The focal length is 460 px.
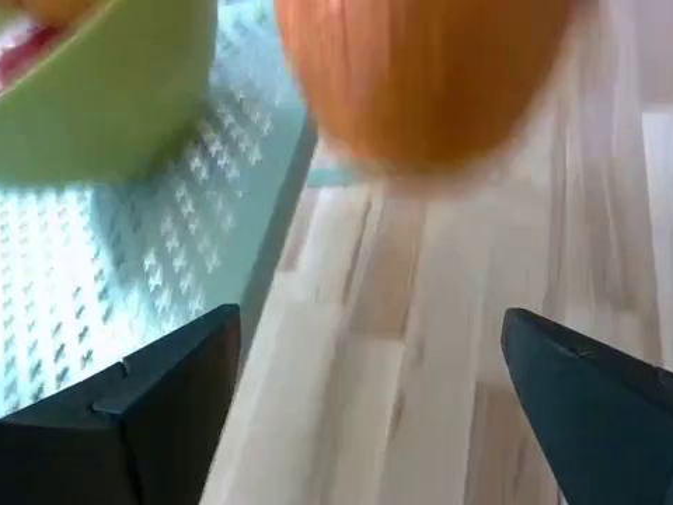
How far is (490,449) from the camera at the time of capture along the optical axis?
23.2cm

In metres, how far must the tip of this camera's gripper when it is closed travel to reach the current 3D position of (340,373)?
0.185

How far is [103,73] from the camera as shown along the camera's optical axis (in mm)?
133

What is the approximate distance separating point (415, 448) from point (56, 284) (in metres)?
0.195

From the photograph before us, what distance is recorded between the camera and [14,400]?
162 mm

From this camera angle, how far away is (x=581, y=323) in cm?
24.8

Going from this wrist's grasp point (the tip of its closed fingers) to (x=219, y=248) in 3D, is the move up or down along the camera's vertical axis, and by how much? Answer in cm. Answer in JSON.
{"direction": "up", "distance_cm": 2.1}

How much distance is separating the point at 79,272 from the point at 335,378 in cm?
16.1

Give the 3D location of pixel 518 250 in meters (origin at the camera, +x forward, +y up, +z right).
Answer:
(0.285, 0.001, 0.114)

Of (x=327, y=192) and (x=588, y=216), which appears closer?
(x=588, y=216)

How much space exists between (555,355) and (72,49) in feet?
0.466

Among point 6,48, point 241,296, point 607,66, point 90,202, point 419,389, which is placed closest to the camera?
point 241,296

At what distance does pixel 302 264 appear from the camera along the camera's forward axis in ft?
1.132

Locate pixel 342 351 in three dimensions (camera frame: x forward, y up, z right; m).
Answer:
(0.293, -0.064, 0.004)

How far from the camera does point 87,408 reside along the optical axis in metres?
0.060

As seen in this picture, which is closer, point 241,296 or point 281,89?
point 241,296

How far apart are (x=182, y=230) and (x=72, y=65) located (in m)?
0.068

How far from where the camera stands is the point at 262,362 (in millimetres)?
311

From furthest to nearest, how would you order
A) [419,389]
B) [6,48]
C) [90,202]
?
[419,389], [90,202], [6,48]

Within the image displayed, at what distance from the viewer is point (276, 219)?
0.163 metres

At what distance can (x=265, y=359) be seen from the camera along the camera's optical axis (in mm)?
311

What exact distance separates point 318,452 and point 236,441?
0.193ft

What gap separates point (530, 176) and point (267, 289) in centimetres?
22.9

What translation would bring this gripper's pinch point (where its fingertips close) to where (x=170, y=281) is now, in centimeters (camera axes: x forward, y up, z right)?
(5.3, 1.0, -6.9)

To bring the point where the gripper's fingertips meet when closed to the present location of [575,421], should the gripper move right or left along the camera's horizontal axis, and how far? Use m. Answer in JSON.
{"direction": "right", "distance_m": 0.033}

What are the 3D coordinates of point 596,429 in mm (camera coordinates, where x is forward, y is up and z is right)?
(74, -29, 43)

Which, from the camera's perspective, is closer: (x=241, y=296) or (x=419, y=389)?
(x=241, y=296)
